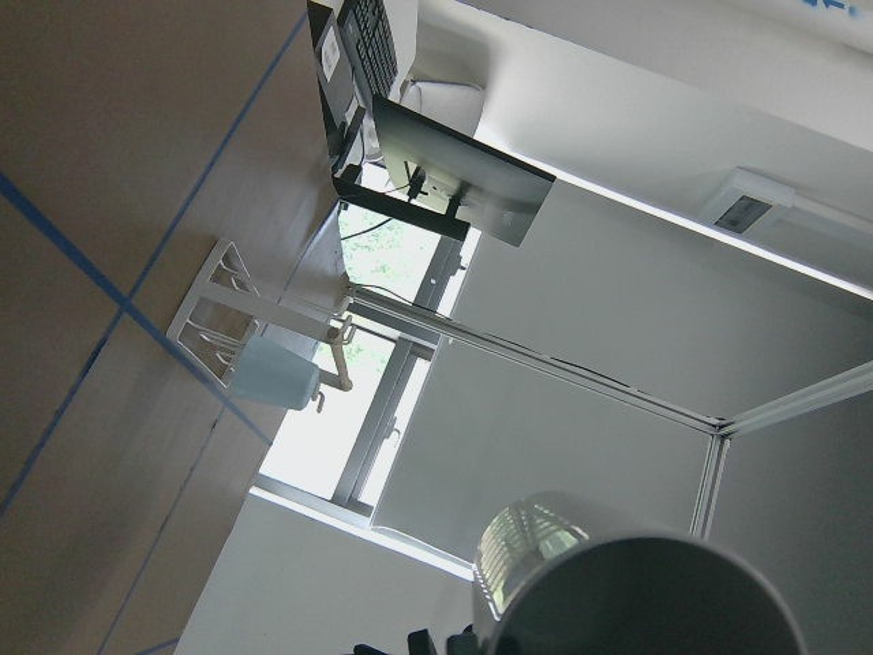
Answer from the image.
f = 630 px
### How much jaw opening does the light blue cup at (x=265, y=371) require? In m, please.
0.067m

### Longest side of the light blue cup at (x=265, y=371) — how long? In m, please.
0.094m

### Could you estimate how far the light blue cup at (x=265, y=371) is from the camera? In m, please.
0.693m

